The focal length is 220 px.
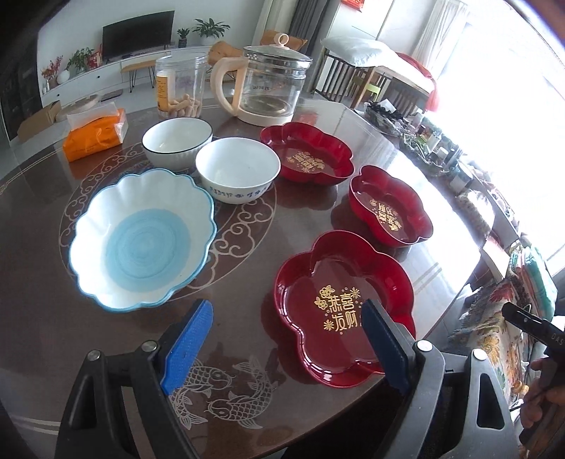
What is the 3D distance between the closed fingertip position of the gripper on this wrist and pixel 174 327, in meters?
0.069

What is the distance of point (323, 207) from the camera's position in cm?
33.8

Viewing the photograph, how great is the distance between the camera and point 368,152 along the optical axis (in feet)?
1.640

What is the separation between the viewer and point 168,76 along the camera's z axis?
0.282m

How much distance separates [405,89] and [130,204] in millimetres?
3461

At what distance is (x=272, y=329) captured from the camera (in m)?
0.219

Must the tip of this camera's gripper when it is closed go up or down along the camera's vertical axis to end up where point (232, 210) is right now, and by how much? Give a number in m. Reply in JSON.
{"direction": "up", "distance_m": 0.079}

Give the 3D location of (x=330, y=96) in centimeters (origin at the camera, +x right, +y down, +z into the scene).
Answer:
(48.9, -159.9, 194.4)

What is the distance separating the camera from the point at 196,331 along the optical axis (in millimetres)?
89

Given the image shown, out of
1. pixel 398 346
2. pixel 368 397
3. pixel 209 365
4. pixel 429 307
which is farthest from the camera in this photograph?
pixel 429 307

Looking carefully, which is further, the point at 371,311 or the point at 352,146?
the point at 352,146

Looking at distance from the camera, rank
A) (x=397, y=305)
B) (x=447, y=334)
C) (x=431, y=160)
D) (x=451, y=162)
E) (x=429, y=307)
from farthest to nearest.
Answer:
(x=447, y=334) > (x=451, y=162) > (x=431, y=160) > (x=429, y=307) > (x=397, y=305)

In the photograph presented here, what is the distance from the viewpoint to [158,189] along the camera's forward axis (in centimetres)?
23.7

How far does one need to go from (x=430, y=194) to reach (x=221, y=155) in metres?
0.519

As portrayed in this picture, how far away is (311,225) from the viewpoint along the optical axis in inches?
12.24

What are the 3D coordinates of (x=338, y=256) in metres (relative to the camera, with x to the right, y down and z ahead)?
(0.069, 0.017, 0.279)

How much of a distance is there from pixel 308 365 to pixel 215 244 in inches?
6.85

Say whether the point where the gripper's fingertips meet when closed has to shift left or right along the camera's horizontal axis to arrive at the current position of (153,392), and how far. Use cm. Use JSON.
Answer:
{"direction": "left", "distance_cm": 4.0}

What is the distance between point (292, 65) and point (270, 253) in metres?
0.372

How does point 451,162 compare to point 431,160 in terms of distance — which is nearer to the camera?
point 431,160

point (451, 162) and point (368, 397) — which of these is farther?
point (451, 162)

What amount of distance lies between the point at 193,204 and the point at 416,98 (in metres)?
3.285

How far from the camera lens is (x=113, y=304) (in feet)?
0.476

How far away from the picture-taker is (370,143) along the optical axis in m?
0.538

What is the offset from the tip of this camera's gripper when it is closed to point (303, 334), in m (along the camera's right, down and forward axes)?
(0.019, 0.062, 0.087)

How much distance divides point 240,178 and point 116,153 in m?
0.274

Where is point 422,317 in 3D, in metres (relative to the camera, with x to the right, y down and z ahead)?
(0.208, 0.113, 0.270)
